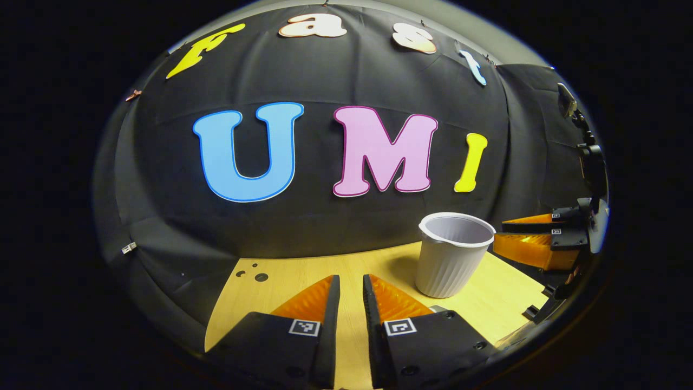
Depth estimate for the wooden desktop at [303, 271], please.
604mm
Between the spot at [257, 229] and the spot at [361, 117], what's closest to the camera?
The spot at [361, 117]
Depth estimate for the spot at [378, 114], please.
445mm
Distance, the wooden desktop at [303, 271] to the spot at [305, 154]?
487mm
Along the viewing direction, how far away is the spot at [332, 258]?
695mm
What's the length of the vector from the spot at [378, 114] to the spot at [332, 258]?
638mm
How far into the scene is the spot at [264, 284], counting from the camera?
507mm
